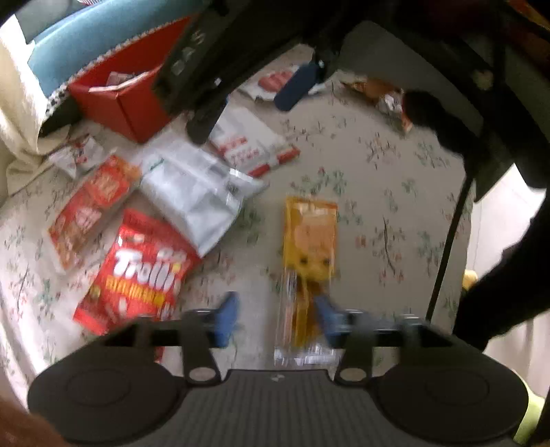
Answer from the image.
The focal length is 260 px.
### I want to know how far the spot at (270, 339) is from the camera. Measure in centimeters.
Its depth is about 17 cm.

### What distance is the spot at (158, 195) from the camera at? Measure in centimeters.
Roughly 19 cm.

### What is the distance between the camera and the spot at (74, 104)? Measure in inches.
About 10 in.

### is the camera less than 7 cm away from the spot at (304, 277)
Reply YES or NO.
NO

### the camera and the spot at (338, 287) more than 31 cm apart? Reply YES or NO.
NO

